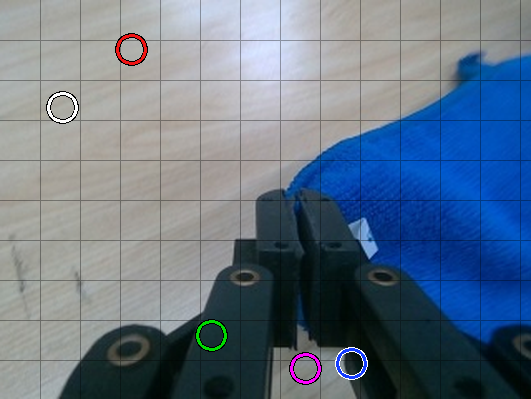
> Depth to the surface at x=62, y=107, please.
approximately 20.0 cm
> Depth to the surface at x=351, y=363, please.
approximately 7.6 cm
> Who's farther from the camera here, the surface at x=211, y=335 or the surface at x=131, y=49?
the surface at x=131, y=49
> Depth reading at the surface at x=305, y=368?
approximately 13.1 cm
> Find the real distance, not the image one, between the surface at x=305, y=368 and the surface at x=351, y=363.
approximately 6.2 cm
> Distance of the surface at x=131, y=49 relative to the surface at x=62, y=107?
approximately 6.2 cm
